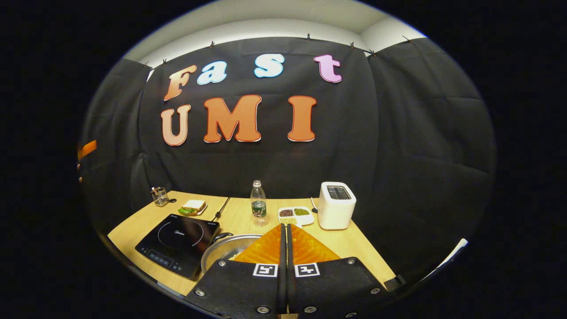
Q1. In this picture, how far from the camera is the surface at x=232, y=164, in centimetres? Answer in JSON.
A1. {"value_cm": 82.7}

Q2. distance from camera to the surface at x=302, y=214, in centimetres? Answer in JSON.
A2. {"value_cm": 60.0}

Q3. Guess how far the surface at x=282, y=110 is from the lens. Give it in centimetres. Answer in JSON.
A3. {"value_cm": 77.7}

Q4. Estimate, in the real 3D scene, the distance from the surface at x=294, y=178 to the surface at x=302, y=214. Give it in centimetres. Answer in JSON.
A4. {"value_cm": 31.4}

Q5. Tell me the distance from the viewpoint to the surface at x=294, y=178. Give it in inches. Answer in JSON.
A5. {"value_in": 34.4}

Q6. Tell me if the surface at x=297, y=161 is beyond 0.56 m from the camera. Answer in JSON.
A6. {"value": true}

